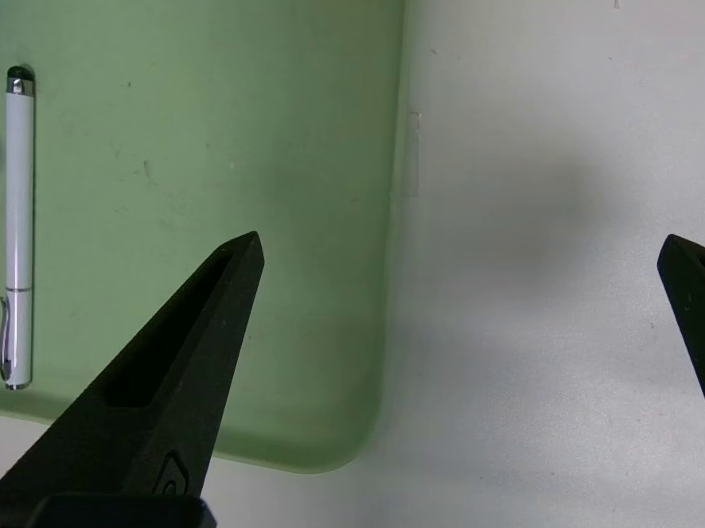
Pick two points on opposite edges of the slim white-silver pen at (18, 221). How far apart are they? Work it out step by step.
Physical span ~ 14.1 cm
Opposite edges: (15, 390), (21, 66)
Span in the image = sqrt((21 - 15)**2 + (390 - 66)**2) = 324 px
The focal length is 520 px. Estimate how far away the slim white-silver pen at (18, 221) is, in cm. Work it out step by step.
Depth = focal length * physical span / span in the image = 520 * 14.1 / 324 = 22.6 cm
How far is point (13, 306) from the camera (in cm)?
22.3
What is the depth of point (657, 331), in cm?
18.7
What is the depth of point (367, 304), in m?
0.203
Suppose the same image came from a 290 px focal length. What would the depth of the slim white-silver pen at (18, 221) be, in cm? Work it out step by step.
Depth = focal length * physical span / span in the image = 290 * 14.1 / 324 = 12.6 cm
